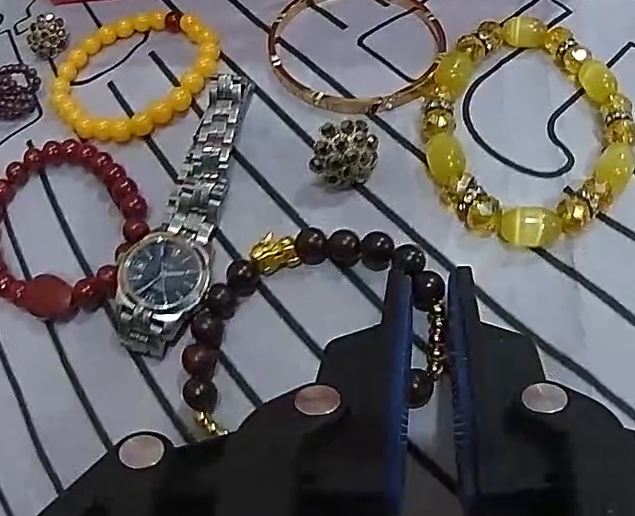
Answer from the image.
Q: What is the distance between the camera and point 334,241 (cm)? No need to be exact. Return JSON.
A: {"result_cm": 14}
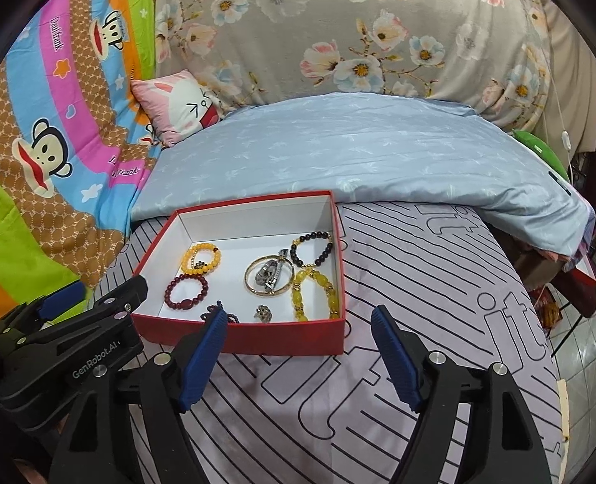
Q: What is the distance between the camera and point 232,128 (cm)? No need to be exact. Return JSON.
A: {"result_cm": 78}
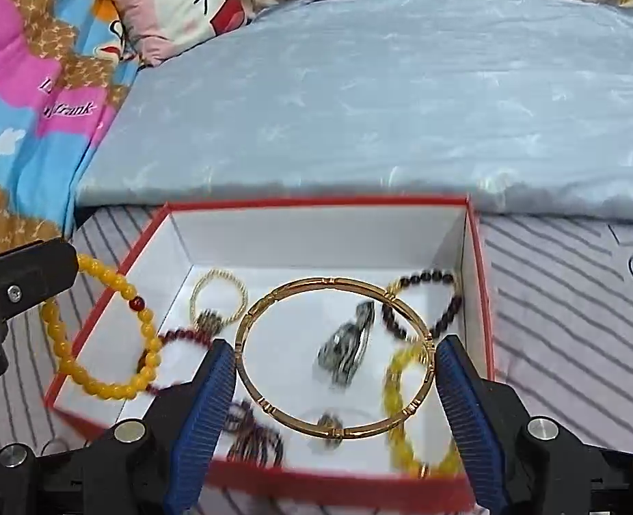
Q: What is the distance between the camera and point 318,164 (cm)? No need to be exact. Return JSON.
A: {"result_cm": 38}
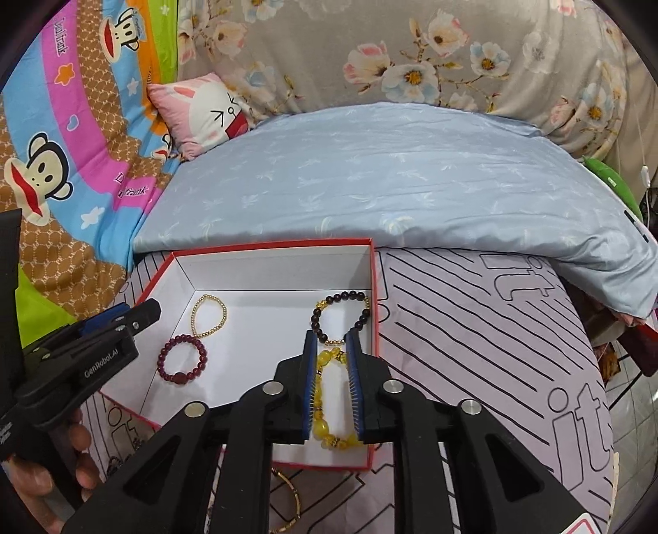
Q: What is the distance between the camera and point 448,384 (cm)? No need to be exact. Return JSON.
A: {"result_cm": 18}
